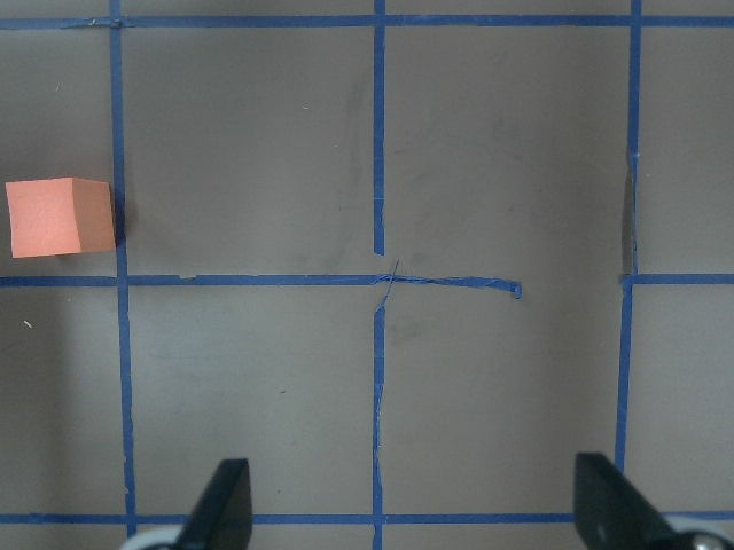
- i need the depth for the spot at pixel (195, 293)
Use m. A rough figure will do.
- Around 0.51 metres.
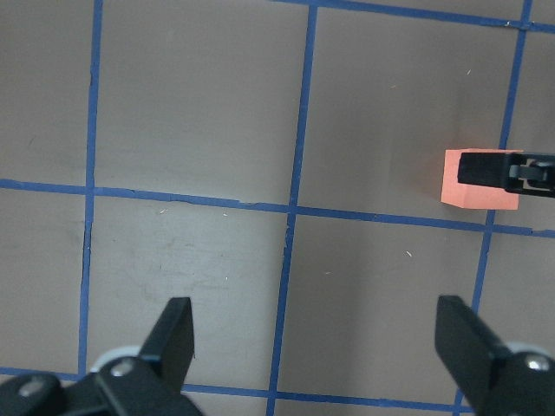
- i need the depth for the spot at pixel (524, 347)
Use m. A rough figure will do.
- Around 0.51 metres.
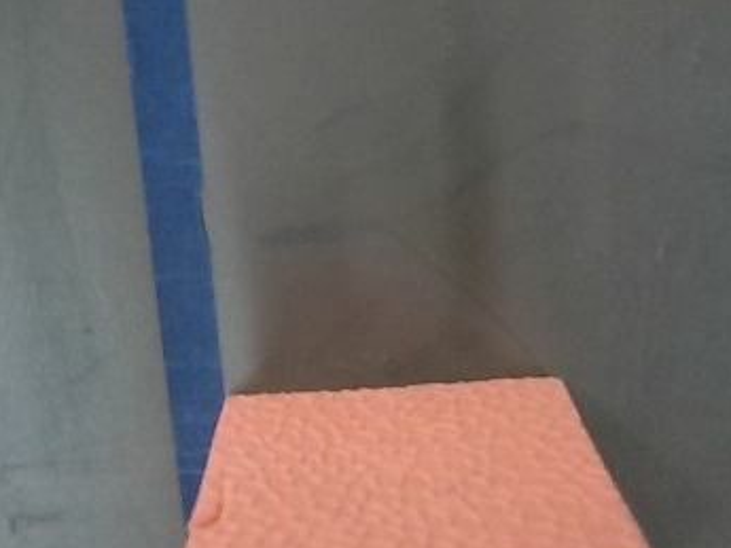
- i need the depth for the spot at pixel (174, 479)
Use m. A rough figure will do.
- Around 0.18 metres.
